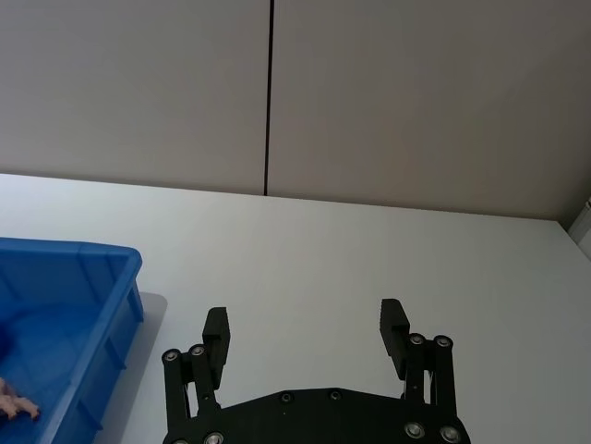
> Depth reading at the surface at x=244, y=268? Use a full sentence.
Judging by eye, the surface at x=244, y=268 is 0.401 m from the camera.
> Measure the straight-line distance from the surface at x=79, y=104 to the surface at x=187, y=57. Use a full sentence.
The real-world distance between the surface at x=79, y=104 and the surface at x=187, y=57 is approximately 0.155 m.
> What's the spatial distance between the surface at x=70, y=304 and the surface at x=254, y=256? Use a full sentence.
The actual distance between the surface at x=70, y=304 and the surface at x=254, y=256 is close to 0.186 m.
> Which is nearer to the camera, would you say: the surface at x=70, y=304 or the surface at x=393, y=428? Use a full sentence.
Comparing the surface at x=70, y=304 with the surface at x=393, y=428, the nearer to the camera is the surface at x=393, y=428.
> If I'm looking through this camera, how far away is the surface at x=79, y=104? Use a full sentence.
From where the picture was taken, the surface at x=79, y=104 is about 0.442 m away.
> Tell me the distance from the viewpoint to the surface at x=187, y=57. Use a full sentence.
The range from the camera to the surface at x=187, y=57 is 0.402 m.
> Give me the range from the camera to the surface at x=222, y=386. Use a full sentence.
The distance between the camera and the surface at x=222, y=386 comes out to 0.301 m.
> How far from the camera would you say the surface at x=254, y=256 is? Use a full sentence.
In this image, the depth of the surface at x=254, y=256 is roughly 0.416 m.
